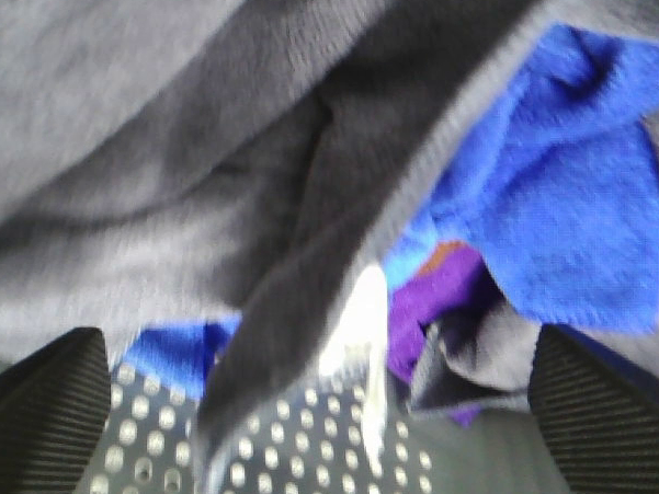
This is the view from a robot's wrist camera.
Question: Point to the grey perforated basket.
Answer: (299, 454)

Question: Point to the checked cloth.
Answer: I can't spot any checked cloth.

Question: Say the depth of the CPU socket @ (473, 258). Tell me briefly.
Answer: I can't find the CPU socket in this picture.

